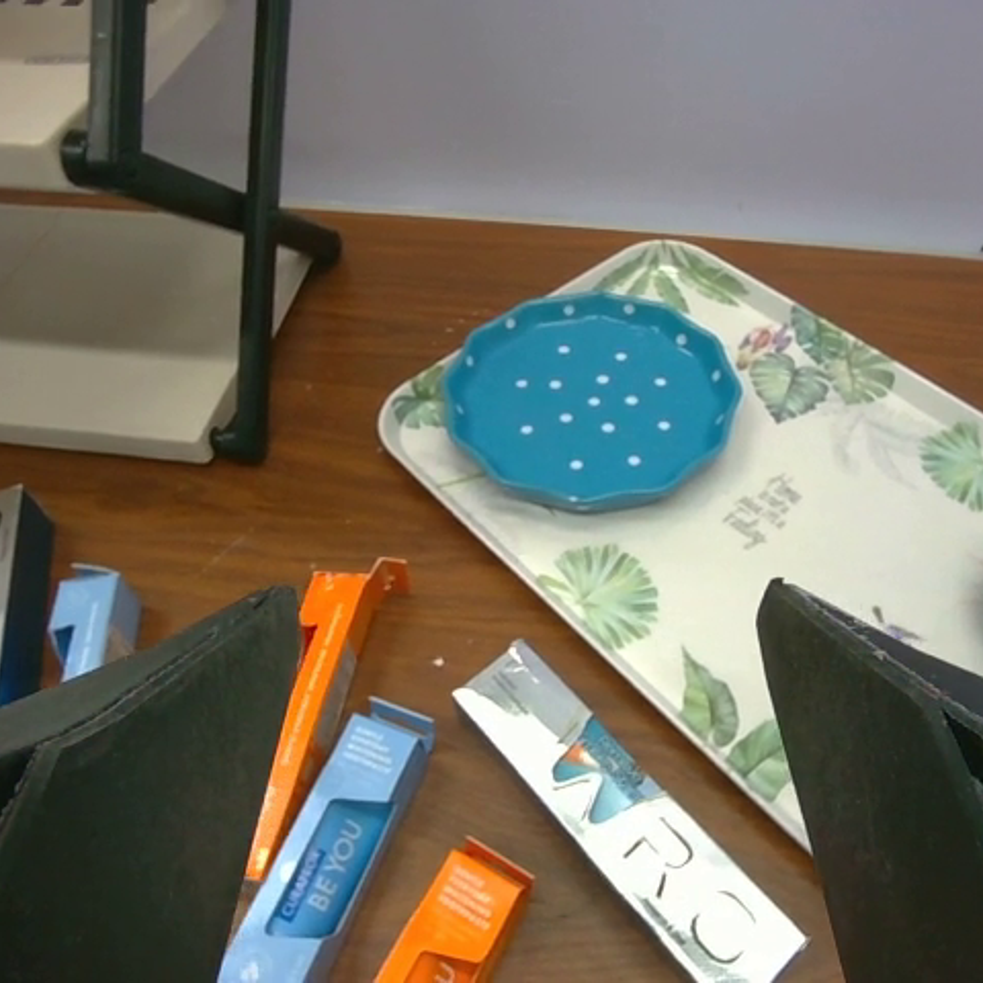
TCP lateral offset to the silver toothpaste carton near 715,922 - right by 7.7 cm
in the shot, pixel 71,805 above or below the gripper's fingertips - below
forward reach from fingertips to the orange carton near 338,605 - 15.3 cm
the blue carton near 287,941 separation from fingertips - 27.5 cm
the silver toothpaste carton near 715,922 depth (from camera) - 33.4 cm
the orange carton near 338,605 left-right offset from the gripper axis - left by 10.4 cm
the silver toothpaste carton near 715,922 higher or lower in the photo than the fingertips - lower
